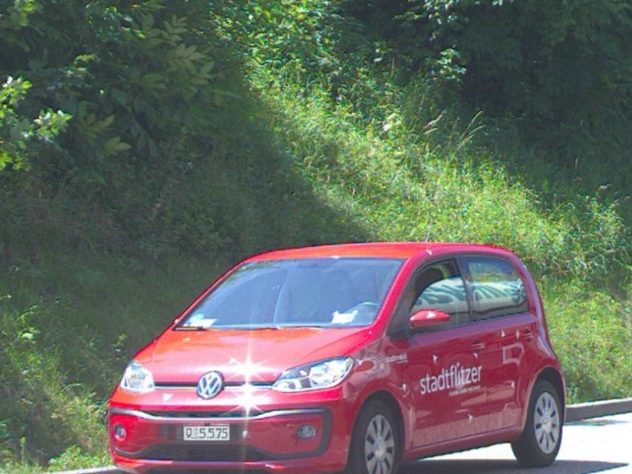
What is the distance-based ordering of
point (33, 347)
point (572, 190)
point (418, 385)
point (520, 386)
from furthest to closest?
point (572, 190) > point (33, 347) > point (520, 386) > point (418, 385)

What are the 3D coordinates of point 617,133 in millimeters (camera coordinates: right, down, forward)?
(3639, -1238, 34781)

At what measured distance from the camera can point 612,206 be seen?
3092 cm

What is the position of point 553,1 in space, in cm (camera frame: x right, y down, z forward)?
(253, -250, 3071)

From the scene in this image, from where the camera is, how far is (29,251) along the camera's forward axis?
21783 millimetres

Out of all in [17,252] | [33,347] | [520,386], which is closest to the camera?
[520,386]

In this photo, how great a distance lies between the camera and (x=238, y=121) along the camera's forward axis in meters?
25.4

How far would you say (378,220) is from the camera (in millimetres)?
27001

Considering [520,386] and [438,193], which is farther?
[438,193]

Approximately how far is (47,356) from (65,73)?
3354mm

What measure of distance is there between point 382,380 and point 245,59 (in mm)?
8981

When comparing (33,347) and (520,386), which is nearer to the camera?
(520,386)

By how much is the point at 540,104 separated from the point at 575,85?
46cm

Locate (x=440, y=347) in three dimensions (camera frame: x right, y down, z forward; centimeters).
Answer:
(74, 66, 1720)

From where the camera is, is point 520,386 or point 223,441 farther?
point 520,386

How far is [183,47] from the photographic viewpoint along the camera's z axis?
2359 centimetres

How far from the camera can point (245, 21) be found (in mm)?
24839

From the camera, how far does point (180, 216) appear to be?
23744 millimetres

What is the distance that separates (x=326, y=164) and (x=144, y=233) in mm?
4534

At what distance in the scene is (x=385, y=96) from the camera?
29.8 metres

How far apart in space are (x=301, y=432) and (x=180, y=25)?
8.29 meters

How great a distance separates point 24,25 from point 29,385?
386cm

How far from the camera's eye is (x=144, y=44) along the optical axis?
77.3 feet
